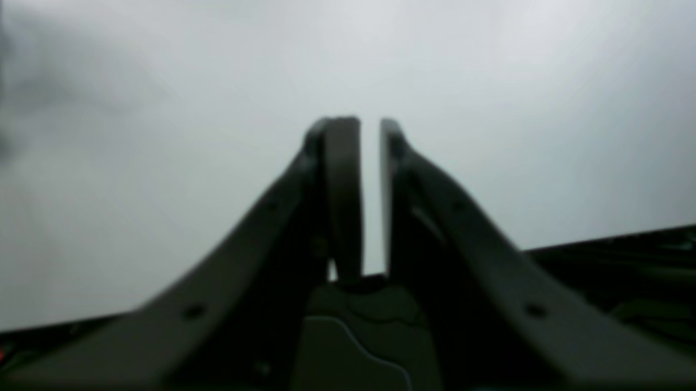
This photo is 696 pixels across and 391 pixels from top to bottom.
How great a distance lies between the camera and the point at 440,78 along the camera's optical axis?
22.5 centimetres

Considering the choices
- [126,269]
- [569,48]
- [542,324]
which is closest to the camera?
[542,324]

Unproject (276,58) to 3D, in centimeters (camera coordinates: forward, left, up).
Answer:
(20.6, 3.8, 7.3)

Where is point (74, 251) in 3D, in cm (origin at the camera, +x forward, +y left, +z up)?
(18.0, 12.1, -2.5)

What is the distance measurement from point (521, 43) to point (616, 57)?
0.247 ft

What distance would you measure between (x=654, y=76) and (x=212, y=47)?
29.1cm

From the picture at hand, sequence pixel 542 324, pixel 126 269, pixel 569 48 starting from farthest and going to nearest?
1. pixel 569 48
2. pixel 126 269
3. pixel 542 324

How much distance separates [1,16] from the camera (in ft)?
0.60

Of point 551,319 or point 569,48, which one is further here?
point 569,48

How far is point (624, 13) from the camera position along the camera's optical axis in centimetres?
26.1

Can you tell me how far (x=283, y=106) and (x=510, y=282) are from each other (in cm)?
16.6

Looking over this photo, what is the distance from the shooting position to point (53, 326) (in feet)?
0.58

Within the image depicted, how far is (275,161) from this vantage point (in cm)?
20.3

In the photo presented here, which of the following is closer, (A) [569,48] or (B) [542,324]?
(B) [542,324]

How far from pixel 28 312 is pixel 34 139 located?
0.248ft

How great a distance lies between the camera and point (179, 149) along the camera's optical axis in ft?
0.63

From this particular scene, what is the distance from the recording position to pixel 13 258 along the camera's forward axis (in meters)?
0.17

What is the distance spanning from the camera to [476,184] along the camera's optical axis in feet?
0.73

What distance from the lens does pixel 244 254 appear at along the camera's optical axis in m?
0.07

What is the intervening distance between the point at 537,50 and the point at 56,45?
0.874ft

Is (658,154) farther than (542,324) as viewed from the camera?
Yes

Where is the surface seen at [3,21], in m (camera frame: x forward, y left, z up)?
(0.182, 0.158, 0.080)

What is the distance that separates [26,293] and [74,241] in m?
0.03
